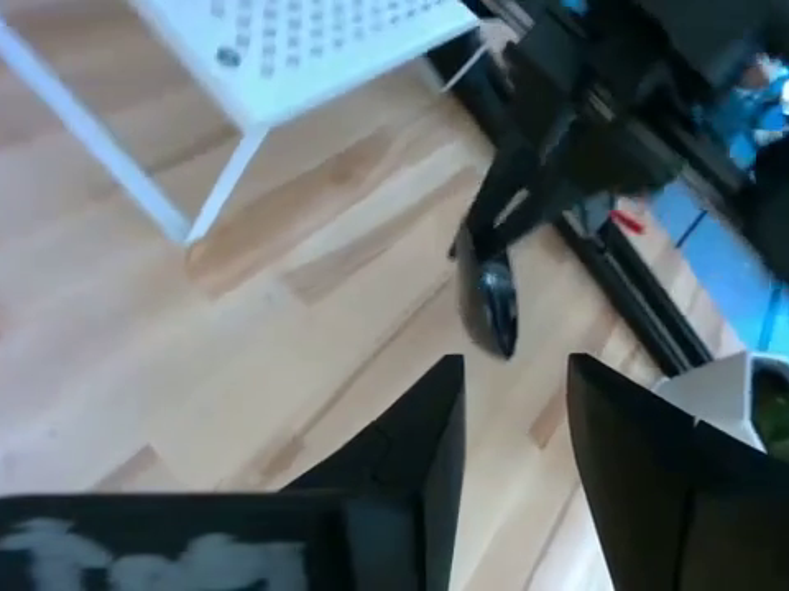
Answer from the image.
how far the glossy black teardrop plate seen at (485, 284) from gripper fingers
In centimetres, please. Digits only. 9.5
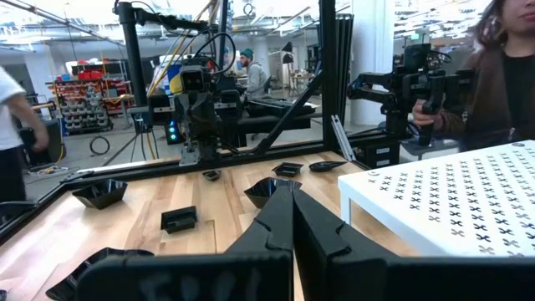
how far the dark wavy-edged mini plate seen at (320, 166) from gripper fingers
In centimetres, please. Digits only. 42.5
